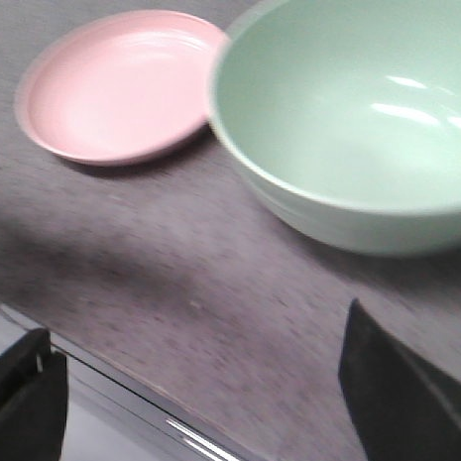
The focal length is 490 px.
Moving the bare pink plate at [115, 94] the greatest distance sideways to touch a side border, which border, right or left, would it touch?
Right.
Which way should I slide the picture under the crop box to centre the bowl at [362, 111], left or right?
Left.
